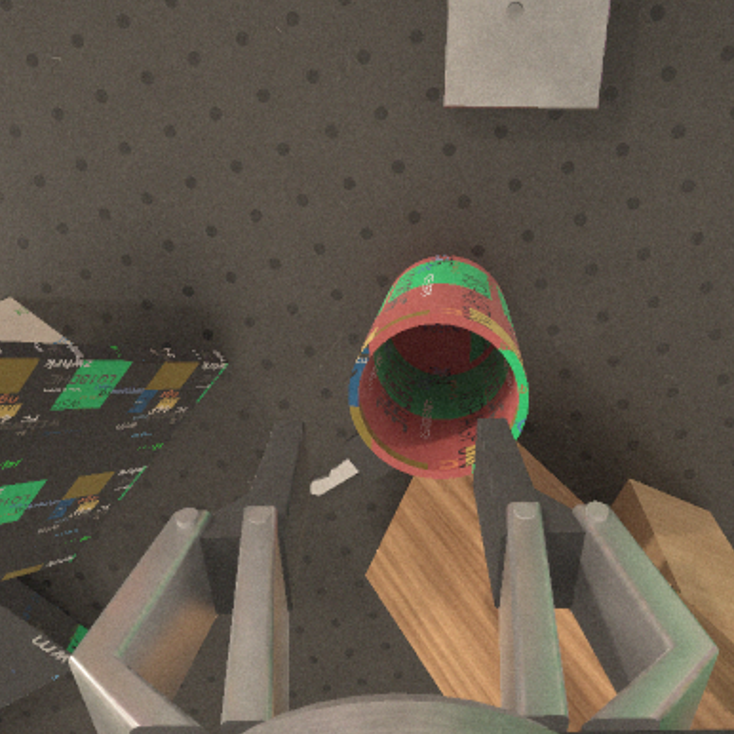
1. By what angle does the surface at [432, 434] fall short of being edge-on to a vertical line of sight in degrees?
0
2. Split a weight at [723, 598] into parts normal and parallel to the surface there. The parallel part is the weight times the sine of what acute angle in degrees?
90
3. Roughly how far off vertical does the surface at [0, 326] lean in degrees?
0
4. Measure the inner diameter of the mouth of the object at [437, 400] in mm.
48
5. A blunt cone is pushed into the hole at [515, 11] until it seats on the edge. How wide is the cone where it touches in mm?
6
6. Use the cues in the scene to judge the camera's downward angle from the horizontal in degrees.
68
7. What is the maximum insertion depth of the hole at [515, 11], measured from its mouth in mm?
3
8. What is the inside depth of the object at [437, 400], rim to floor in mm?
86
